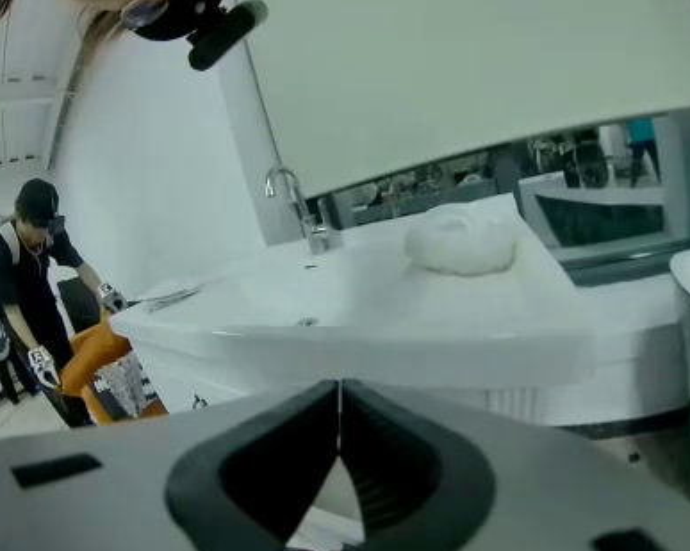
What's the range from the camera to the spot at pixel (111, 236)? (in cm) 167 centimeters.
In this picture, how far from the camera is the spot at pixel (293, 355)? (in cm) 27 centimeters.
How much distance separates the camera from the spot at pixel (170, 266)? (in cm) 130 centimeters.
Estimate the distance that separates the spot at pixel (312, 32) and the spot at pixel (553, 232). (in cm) 144 centimeters.
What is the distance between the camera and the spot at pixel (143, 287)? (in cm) 161 centimeters.
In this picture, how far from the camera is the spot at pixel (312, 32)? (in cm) 70 centimeters.
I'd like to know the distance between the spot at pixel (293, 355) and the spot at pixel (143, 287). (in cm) 188 centimeters.
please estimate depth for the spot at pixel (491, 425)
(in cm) 7 centimeters.
